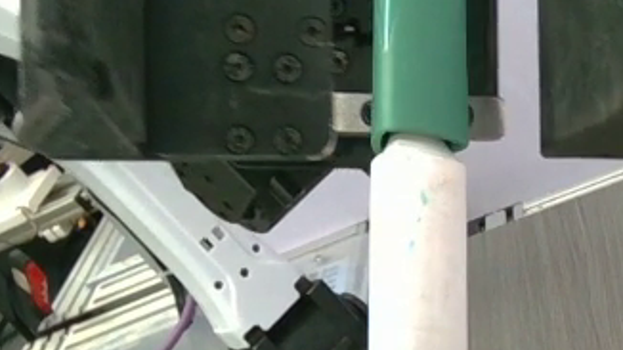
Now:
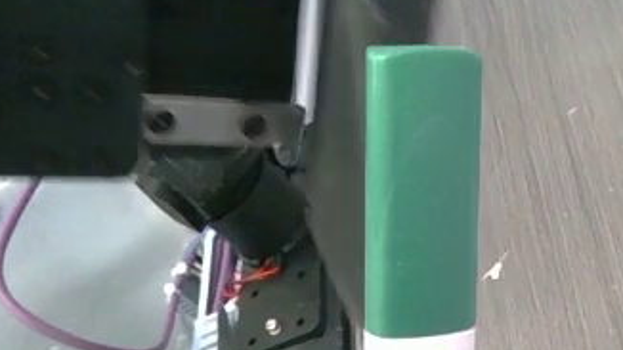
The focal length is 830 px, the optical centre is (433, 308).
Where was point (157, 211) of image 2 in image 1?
out of view
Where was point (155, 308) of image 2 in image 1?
out of view
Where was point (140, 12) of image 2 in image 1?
moved
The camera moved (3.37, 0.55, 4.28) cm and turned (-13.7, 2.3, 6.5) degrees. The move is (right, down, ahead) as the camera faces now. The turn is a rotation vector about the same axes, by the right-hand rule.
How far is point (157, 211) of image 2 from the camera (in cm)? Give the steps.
Match in image 1: out of view, so can't triangulate
Depth ≈ 72.0 cm
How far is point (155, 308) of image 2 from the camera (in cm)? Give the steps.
Match in image 1: out of view, so can't triangulate
Depth ≈ 64.9 cm
